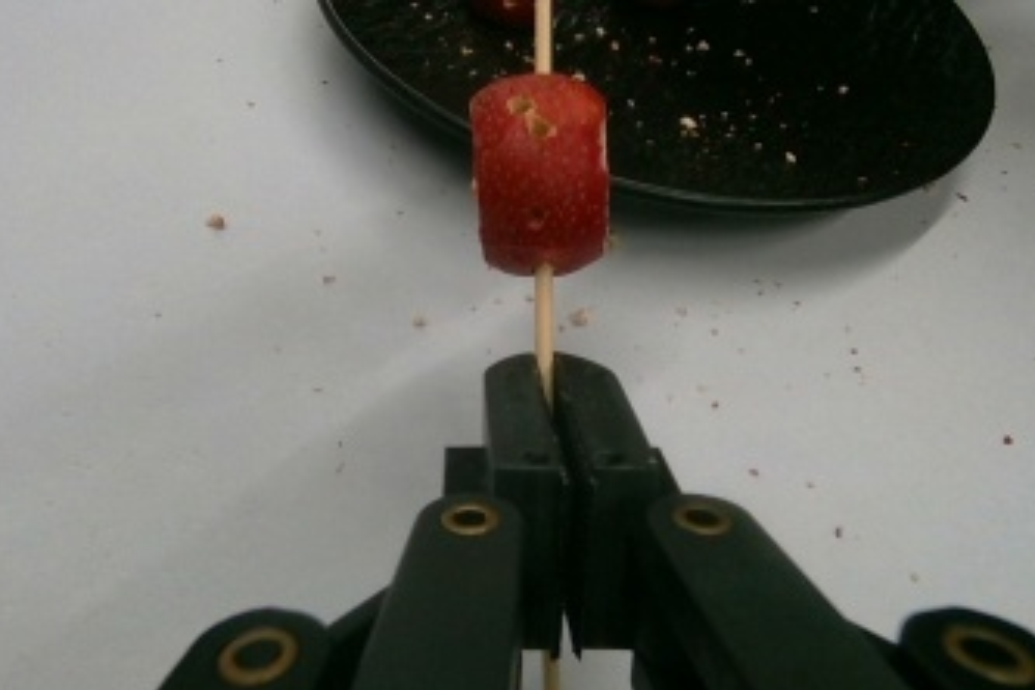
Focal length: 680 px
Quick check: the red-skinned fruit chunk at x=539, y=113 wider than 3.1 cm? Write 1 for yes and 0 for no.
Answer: 0
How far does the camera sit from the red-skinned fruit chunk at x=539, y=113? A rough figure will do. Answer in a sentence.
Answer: The estimated depth of the red-skinned fruit chunk at x=539, y=113 from the camera is 8 cm.
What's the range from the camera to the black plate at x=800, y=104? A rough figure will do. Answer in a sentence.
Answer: The depth of the black plate at x=800, y=104 is 20 cm.
